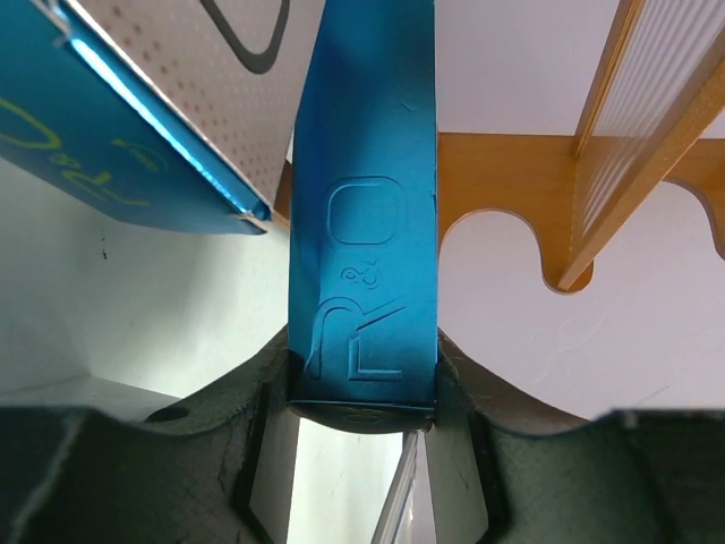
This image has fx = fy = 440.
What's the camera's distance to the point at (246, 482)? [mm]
65

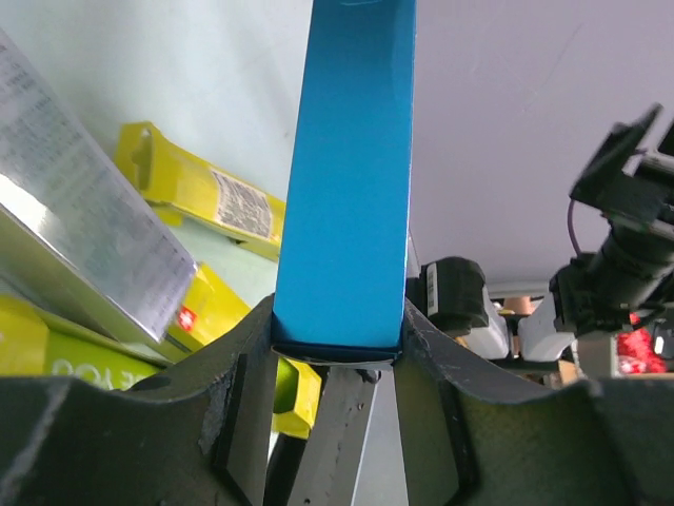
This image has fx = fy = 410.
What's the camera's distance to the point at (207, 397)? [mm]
68

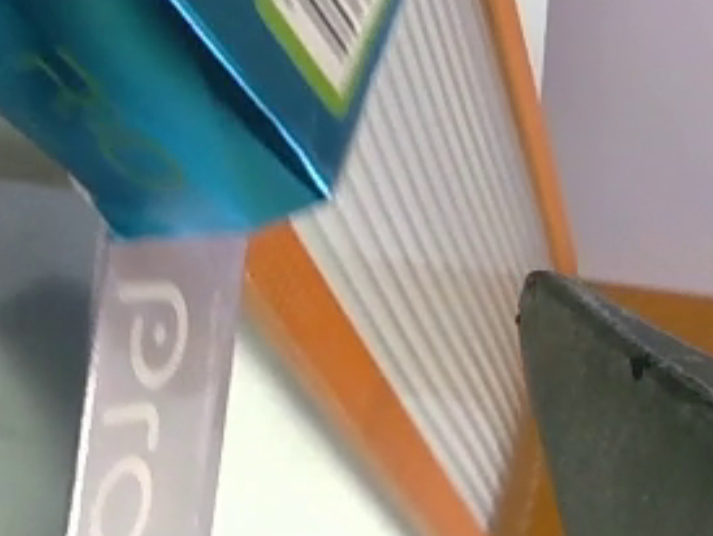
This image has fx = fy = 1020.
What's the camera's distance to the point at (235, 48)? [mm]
111

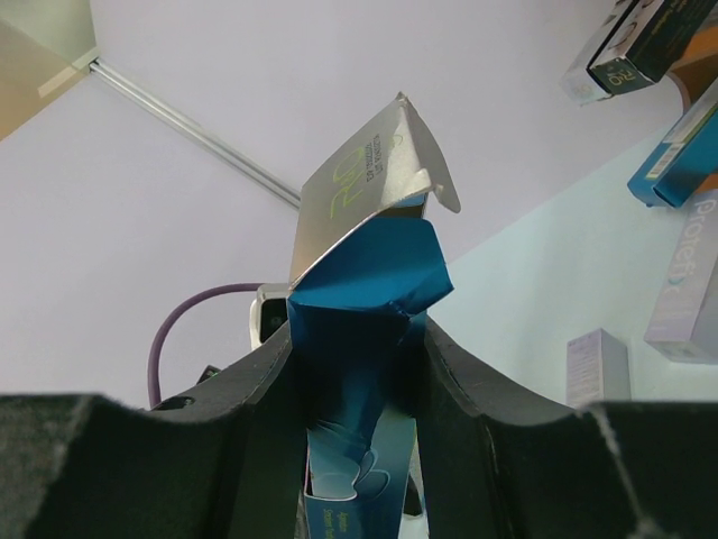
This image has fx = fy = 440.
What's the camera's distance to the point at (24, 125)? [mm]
864

